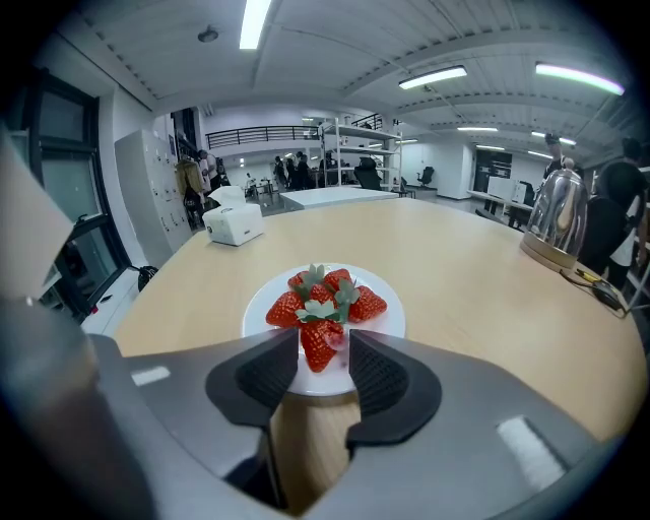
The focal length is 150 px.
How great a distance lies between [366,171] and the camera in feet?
5.98

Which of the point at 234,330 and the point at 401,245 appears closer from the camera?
the point at 234,330

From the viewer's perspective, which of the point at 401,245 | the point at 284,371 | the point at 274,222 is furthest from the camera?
the point at 274,222

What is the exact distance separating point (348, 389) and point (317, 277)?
97 millimetres

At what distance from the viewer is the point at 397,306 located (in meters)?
0.13

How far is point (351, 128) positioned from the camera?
2.41 metres

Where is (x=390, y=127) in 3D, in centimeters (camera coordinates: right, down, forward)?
(167.8, -331.3, 314.4)

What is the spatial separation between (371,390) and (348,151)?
11.999ft

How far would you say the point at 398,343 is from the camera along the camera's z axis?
70 millimetres

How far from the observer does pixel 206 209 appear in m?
2.85

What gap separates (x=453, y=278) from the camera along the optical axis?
0.17 m

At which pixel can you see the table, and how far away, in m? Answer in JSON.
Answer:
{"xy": [457, 264], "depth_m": 0.194}

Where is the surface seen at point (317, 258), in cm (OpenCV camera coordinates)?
(-1.4, 0.6, 24.3)

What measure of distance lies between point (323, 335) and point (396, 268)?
0.493 ft

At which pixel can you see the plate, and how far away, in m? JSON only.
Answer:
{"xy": [393, 320], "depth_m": 0.118}

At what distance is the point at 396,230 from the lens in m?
0.33

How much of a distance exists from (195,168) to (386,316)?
12.791ft

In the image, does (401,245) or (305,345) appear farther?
(401,245)

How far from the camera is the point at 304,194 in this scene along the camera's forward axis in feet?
3.44
